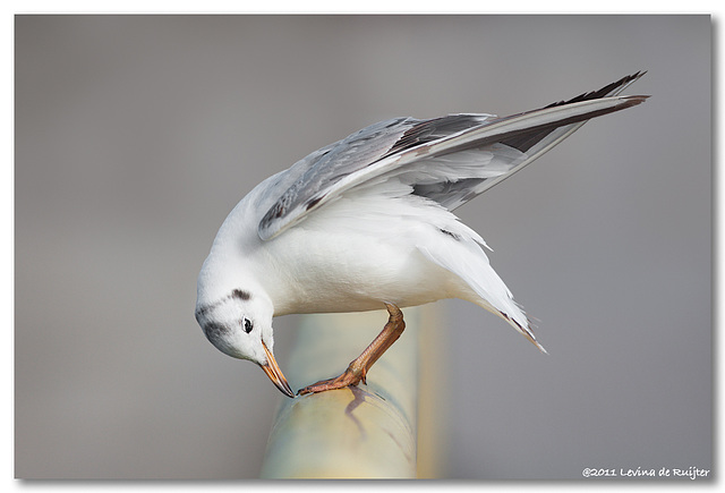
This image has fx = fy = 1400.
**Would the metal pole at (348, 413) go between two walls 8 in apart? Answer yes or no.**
Yes.

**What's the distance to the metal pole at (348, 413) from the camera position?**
The camera sees the metal pole at (348, 413) at a depth of 97.7 cm.

